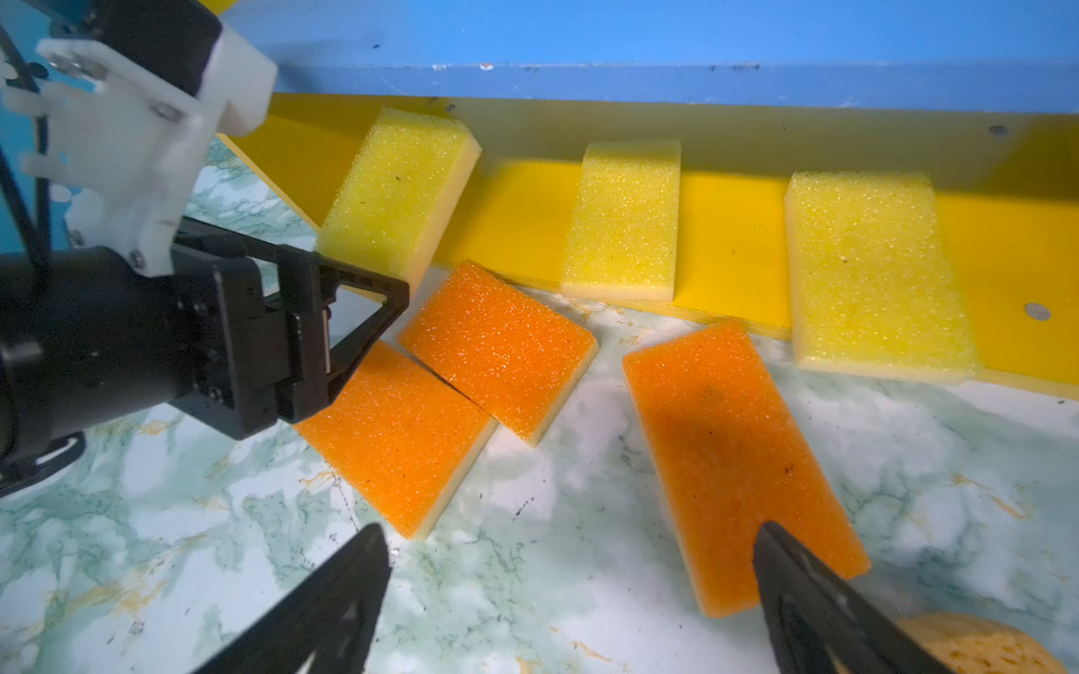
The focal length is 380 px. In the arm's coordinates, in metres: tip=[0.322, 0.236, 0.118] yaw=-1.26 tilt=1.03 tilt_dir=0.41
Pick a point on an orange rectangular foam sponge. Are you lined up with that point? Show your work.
Orange rectangular foam sponge: at (736, 464)
Where the gripper would land if lowered straight down: (596, 565)
Offset right in the image ≈ 0.070 m
Offset up in the image ≈ 0.038 m
Image right, in the arm's axes = (cos(yaw), sin(yaw)) = (cos(-1.26), sin(-1.26)) = (0.306, -0.952)
Image up, in the arm's axes = (-sin(yaw), cos(yaw)) = (0.952, 0.306)
Move = offset right × image right + offset up × image up = 0.070 × (0.306, -0.952) + 0.038 × (0.952, 0.306) = (0.058, -0.055) m
Goal = tip + move = (0.322, 0.236) + (0.058, -0.055) = (0.380, 0.181) m
Length of the move = √(0.058² + (-0.055)²) = 0.080 m
Lined up (within 0.02 m)? 0.080 ≥ 0.02, so no
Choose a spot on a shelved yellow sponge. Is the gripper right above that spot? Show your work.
Shelved yellow sponge: at (399, 195)
Where the gripper would land if lowered straight down: (596, 565)
Offset right in the image ≈ -0.107 m
Offset up in the image ≈ 0.184 m
Image right, in the arm's axes = (cos(yaw), sin(yaw)) = (cos(-1.26), sin(-1.26)) = (0.306, -0.952)
Image up, in the arm's axes = (-sin(yaw), cos(yaw)) = (0.952, 0.306)
Move = offset right × image right + offset up × image up = -0.107 × (0.306, -0.952) + 0.184 × (0.952, 0.306) = (0.142, 0.158) m
Goal = tip + move = (0.322, 0.236) + (0.142, 0.158) = (0.464, 0.394) m
Length of the move = √(0.142² + 0.158²) = 0.212 m
Lined up (within 0.02 m)? 0.212 ≥ 0.02, so no
